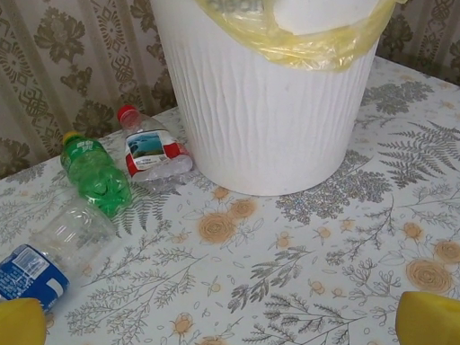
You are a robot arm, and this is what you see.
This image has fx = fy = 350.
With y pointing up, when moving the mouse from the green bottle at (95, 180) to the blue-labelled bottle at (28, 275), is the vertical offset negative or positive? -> negative
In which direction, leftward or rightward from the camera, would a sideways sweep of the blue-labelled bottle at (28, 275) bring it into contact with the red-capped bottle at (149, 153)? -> rightward
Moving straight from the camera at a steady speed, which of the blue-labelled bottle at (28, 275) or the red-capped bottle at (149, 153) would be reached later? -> the red-capped bottle
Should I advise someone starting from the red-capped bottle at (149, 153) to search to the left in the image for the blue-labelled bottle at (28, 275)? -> yes
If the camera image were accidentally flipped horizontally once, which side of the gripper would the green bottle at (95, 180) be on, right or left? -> right
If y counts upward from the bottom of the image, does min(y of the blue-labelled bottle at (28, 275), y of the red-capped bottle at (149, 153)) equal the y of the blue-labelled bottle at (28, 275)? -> yes
